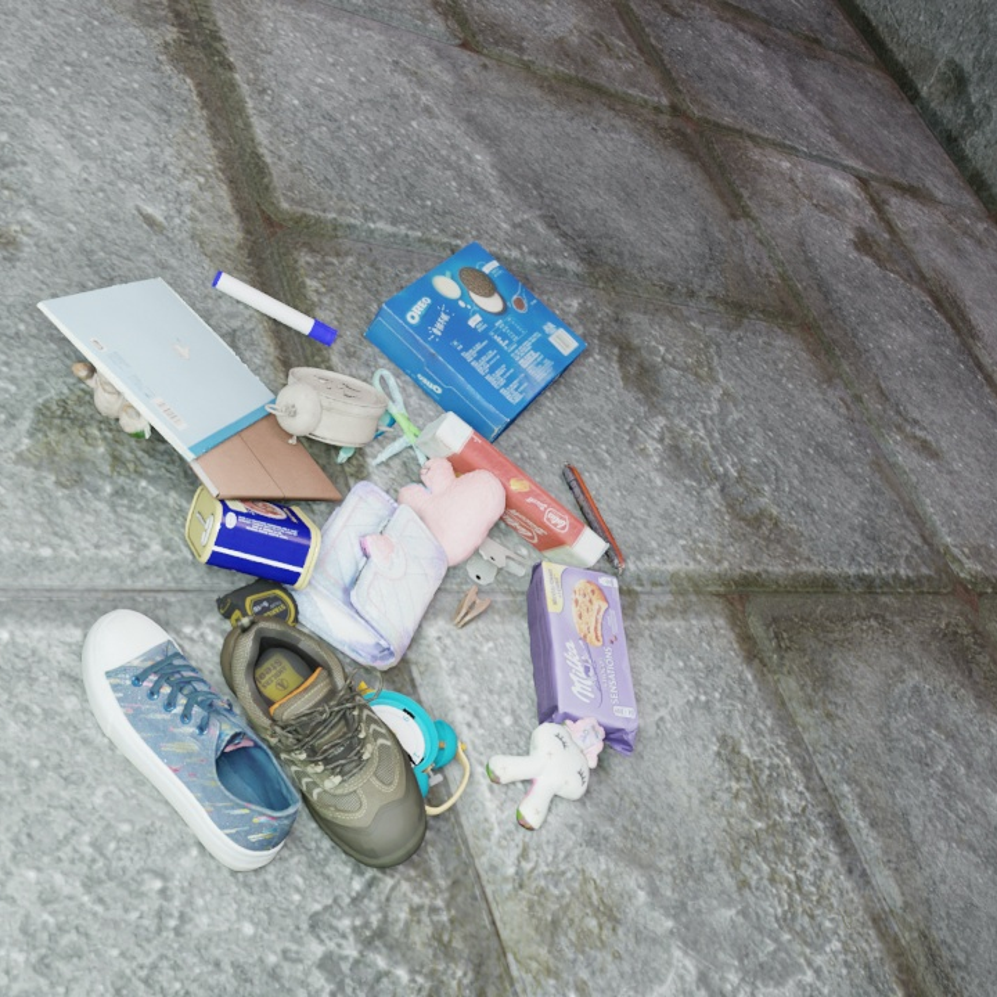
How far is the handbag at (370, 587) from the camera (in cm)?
119.2
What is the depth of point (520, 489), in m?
1.321
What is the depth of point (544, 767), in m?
1.152
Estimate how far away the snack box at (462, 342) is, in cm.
151.0
